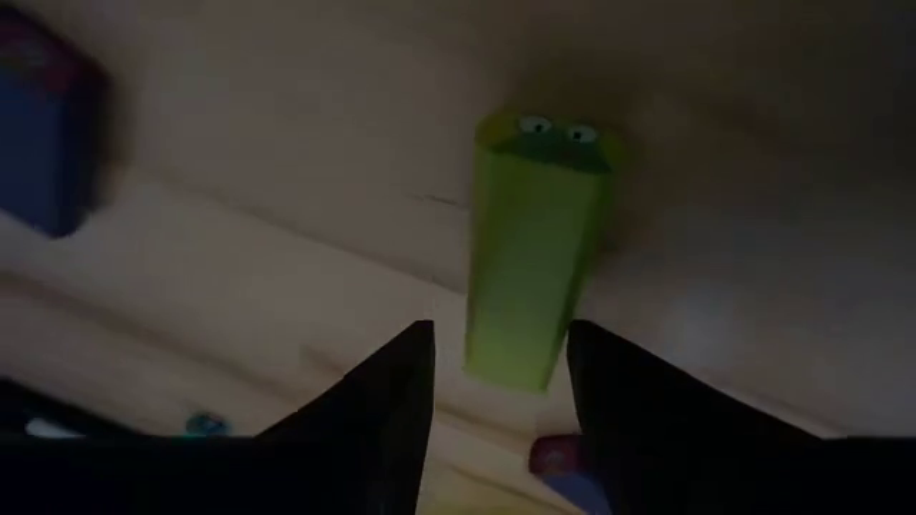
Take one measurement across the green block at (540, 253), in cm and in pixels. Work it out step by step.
Physical size ≈ 2.3 cm
Endpoints: (472, 239), (587, 264)
Apparent size = sqrt((587 - 472)^2 + (264 - 239)^2) = 118 px
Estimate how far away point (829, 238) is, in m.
0.08
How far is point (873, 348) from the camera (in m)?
0.10
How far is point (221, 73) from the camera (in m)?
0.10
